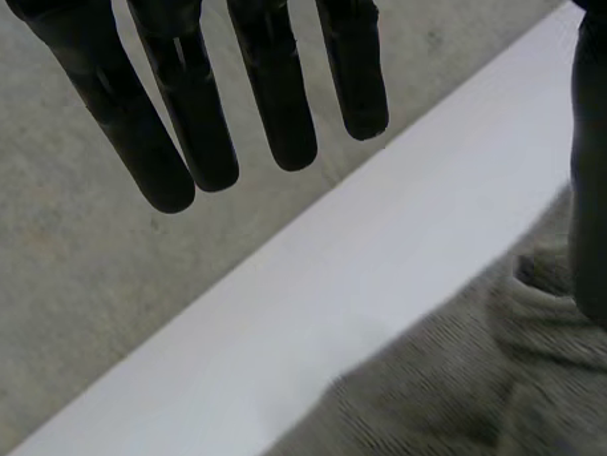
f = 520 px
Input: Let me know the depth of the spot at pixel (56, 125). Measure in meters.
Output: Estimated at 0.553m.
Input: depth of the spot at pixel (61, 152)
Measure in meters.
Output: It's 0.558m away.
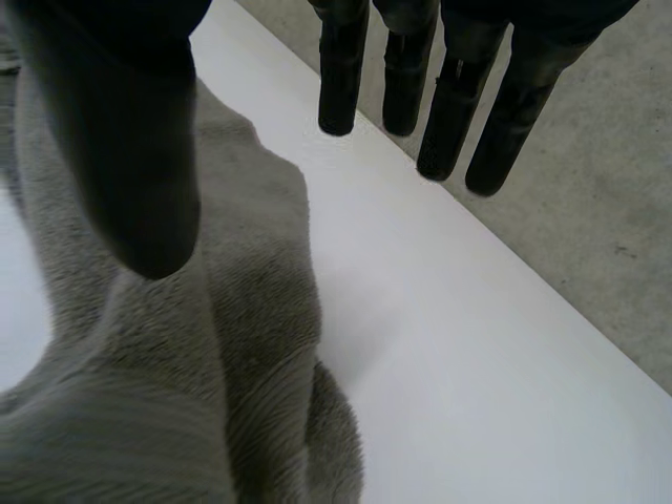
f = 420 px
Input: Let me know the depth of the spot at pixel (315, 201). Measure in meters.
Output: Estimated at 0.438m.
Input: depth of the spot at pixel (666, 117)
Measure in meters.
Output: It's 0.524m away.
